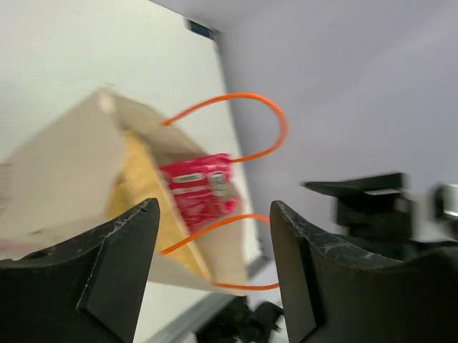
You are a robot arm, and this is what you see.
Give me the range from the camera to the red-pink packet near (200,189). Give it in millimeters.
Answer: 311
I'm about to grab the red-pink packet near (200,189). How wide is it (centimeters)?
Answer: 7.3
